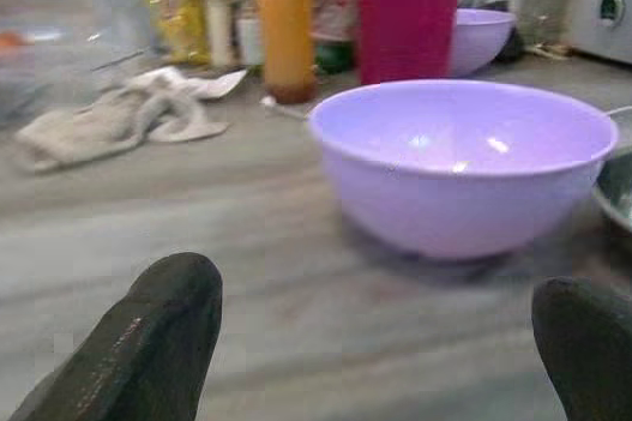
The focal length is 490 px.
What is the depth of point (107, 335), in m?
0.067
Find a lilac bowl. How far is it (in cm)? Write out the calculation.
Location: (431, 175)
Edge pixels: (326, 170), (599, 170)
Size in the image = 599 - 326 = 273 px
Physical size ≈ 11.2 cm
Distance from the camera = focal length * physical size / size in the image = 490 * 11.2 / 273 = 20.1 cm
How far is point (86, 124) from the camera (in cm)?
38.1
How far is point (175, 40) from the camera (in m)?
0.593
